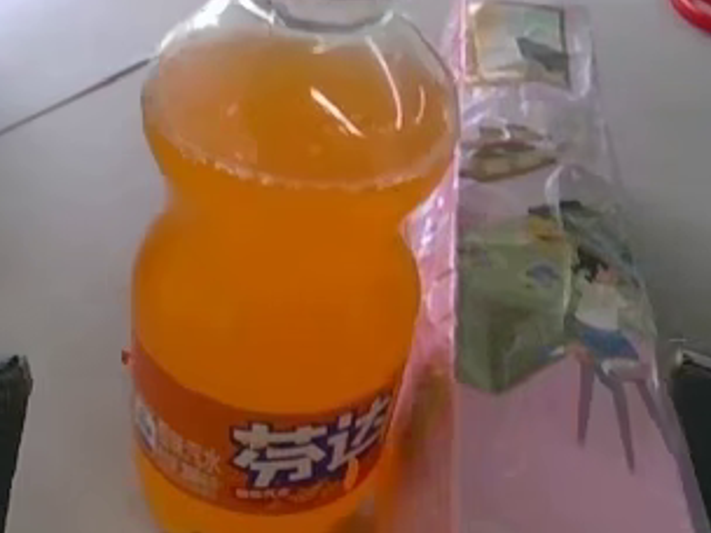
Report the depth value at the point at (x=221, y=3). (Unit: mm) 153
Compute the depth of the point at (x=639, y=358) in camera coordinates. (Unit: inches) 8.2
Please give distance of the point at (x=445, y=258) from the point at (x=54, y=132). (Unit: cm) 17.7
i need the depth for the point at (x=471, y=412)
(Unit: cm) 18.2
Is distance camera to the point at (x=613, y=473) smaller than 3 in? No.
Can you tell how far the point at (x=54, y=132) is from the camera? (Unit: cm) 33.5
